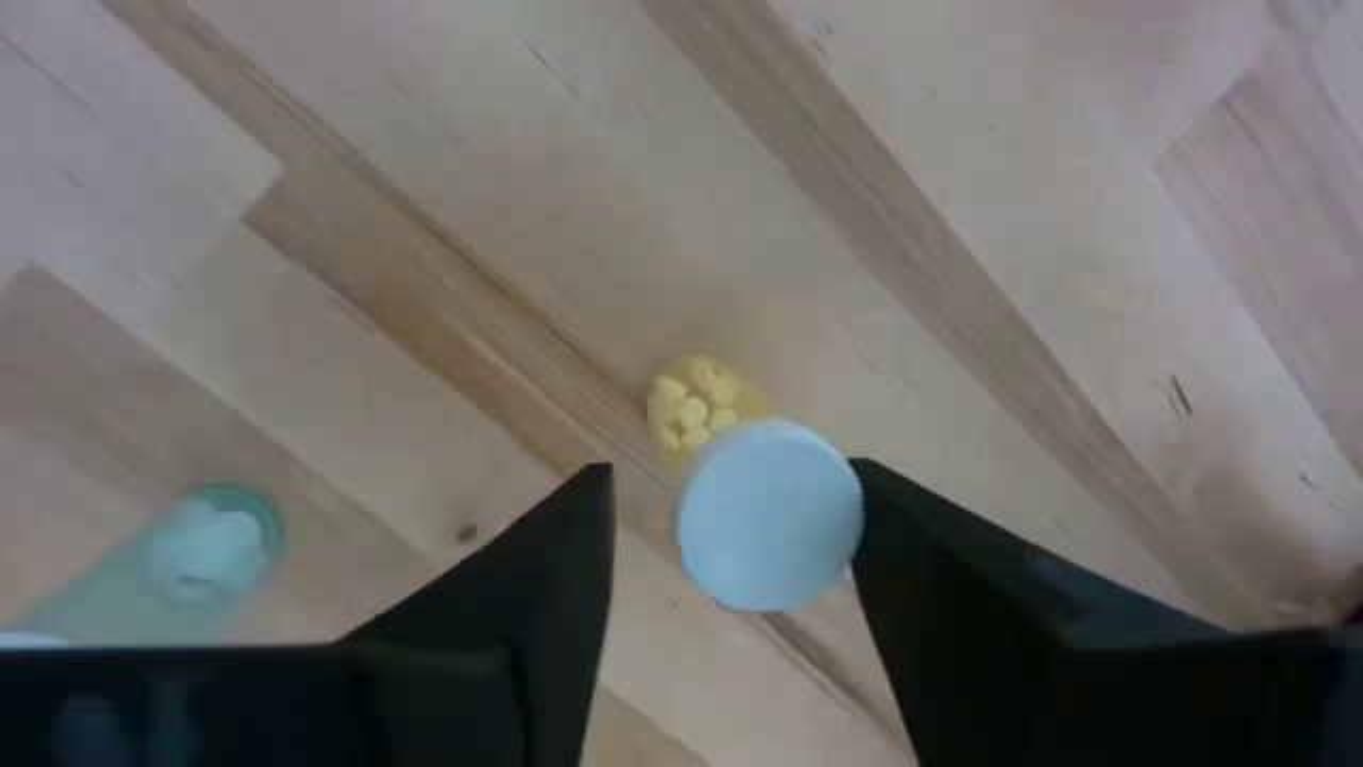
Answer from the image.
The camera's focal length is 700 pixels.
What would you say the width of the white cap near 769,510 is in centimetres? Roughly is fine.
Answer:
Somewhere near 3 centimetres.
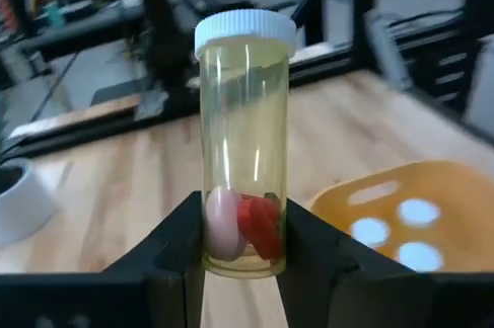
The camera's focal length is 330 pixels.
What would you say the width of the pale yellow-green medicine bottle near 243,44 is in centimetres? Roughly is fine.
Answer:
Somewhere near 2 centimetres.
